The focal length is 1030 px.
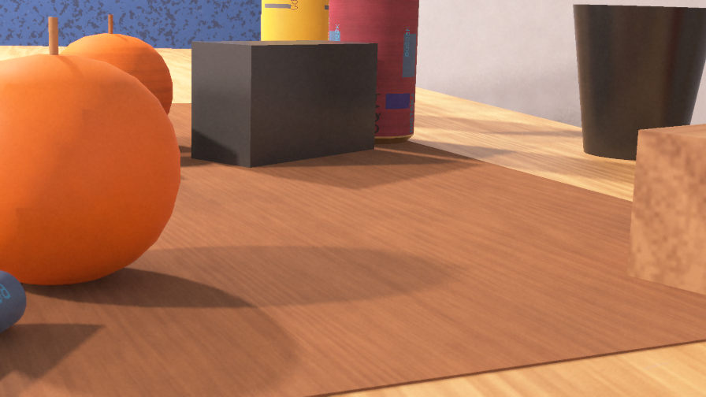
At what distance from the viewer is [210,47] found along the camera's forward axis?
50.9 cm

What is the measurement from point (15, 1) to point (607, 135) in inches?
51.49

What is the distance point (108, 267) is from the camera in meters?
0.28

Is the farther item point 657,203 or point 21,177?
point 657,203

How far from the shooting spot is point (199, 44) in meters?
0.51

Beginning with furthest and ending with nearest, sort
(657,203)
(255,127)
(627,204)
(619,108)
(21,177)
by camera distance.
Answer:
(619,108) > (255,127) > (627,204) > (657,203) > (21,177)

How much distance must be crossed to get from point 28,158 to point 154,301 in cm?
5.0

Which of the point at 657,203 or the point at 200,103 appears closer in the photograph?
the point at 657,203

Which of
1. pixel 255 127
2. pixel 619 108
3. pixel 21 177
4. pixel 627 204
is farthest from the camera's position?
pixel 619 108

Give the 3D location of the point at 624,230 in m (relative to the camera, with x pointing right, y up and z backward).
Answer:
(0.101, -0.012, -0.384)

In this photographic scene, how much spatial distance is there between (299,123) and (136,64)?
9.0 centimetres

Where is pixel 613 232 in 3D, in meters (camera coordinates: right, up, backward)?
(0.096, -0.013, -0.380)

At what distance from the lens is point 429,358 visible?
23.7 centimetres

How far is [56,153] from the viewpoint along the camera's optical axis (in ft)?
0.84

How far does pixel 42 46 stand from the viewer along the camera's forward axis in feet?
5.45

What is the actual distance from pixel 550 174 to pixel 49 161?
1.026 ft

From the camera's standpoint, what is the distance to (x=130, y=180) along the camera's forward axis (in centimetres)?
26.7

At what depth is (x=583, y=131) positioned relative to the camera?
1.963ft

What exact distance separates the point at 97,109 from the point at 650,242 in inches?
6.52

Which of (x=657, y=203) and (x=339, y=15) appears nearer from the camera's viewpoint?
(x=657, y=203)

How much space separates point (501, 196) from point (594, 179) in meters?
0.08

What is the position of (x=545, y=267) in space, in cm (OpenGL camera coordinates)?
(6.1, -2.2, -32.5)

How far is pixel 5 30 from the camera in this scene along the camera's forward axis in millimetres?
1660
